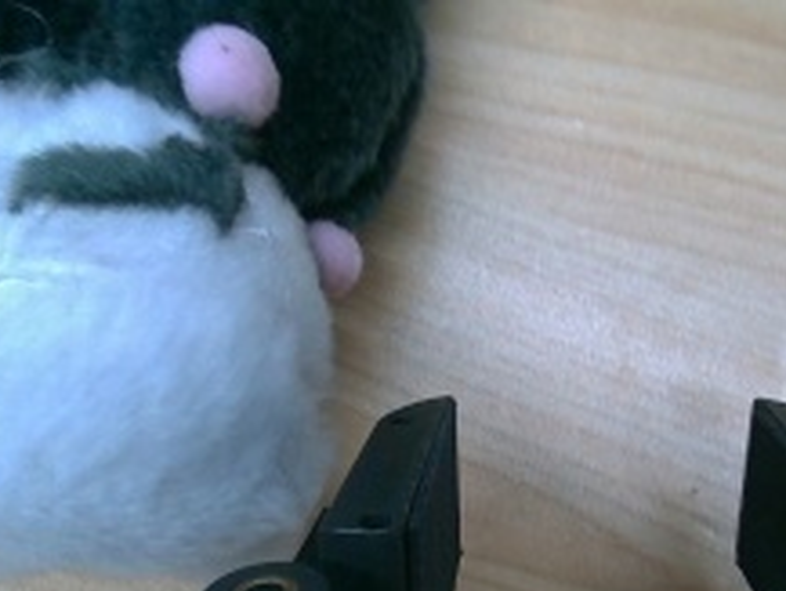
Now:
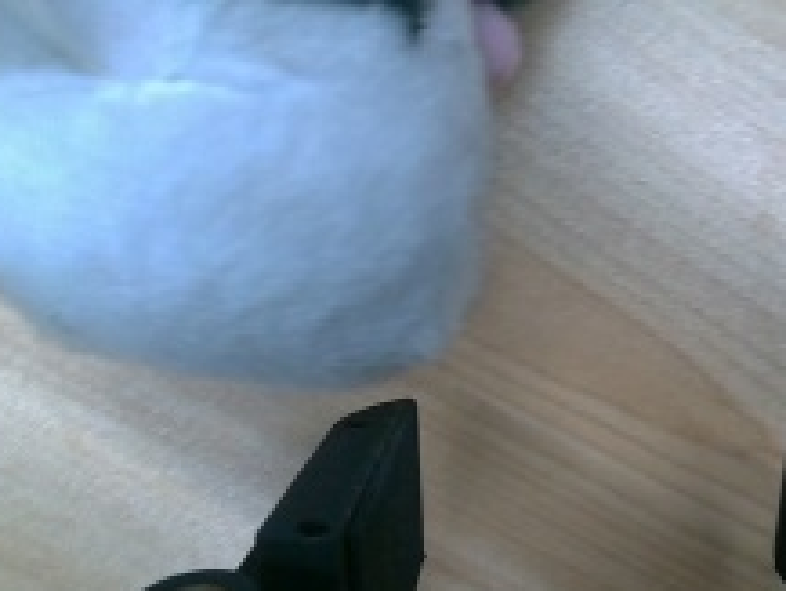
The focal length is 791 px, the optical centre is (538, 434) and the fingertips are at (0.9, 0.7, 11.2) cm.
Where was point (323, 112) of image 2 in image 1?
[135, 291]
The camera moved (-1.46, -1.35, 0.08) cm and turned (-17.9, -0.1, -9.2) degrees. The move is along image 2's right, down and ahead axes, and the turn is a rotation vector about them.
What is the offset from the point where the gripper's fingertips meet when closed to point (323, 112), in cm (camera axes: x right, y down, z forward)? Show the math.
Match in image 1: (135, 291)
Lens distortion: small
Without the rotation = (135, 291) rotated by (17.9, 0.1, 9.2) degrees = (137, -63)
Disparity in x = 137 - 323 = -186 px
Pixels from centre = 137 - 538 = -401 px
Depth = (focal length * move right - pixels from centre * move ahead) / disparity = (791 * (-1.46) - (-401) * 0.08) / (-186) = (-1154.86 - (-32.08)) / (-186) = -1122.78 / (-186) = 6.0 cm
Right of the camera = (x - centre x) * depth / focal length = (323 - 538) * 6.0 / 791 = -1.6 cm
Down from the camera = (y - centre y) * depth / focal length = (112 - 434) * 6.0 / 791 = -2.4 cm
Offset = (right, down, depth) - fingertips = (-1.6, -2.4, 6.0) - (0.9, 0.7, 11.2) = (-2.5, -3.1, -5.2) cm
Is that point where the fingertips would close? no
